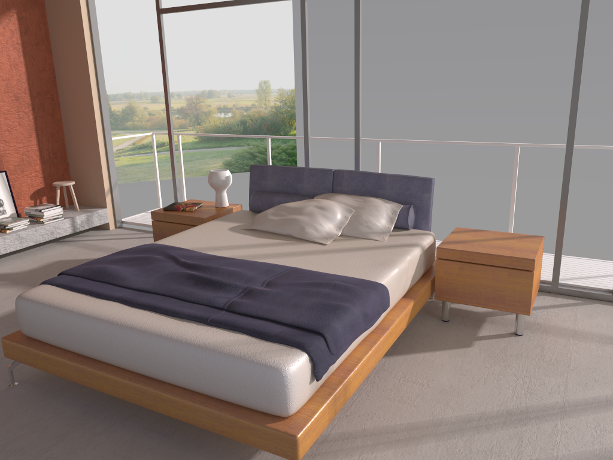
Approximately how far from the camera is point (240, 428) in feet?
7.45

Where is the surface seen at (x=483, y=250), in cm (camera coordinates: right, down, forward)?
(118, 13, 354)

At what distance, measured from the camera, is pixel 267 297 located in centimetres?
276

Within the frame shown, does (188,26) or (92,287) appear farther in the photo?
(188,26)

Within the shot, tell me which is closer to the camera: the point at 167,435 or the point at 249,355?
the point at 249,355

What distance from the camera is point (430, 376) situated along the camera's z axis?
3.10 meters

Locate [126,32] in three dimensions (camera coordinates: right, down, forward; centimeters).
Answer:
(-718, -789, 2118)

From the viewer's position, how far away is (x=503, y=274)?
3.45 metres

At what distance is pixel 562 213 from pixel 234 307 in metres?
2.74

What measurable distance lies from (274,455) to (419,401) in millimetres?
865

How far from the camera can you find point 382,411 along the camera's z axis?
279 cm

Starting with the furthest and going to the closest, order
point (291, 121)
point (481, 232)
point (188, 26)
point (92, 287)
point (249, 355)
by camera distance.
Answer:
point (291, 121)
point (188, 26)
point (481, 232)
point (92, 287)
point (249, 355)

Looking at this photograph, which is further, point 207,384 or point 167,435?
point 167,435

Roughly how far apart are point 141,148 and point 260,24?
24.4ft

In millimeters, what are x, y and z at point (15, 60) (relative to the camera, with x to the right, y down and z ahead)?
(-3160, -1842, 5761)

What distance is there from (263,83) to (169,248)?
21.2 metres

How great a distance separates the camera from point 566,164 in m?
3.94

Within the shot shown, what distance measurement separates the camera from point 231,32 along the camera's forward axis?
22.7 metres

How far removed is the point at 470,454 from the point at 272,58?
75.3ft

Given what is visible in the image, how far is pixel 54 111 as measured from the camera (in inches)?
245

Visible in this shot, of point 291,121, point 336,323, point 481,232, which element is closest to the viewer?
point 336,323

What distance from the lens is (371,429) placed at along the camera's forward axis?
264cm

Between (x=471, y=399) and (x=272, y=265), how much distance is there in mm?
1370
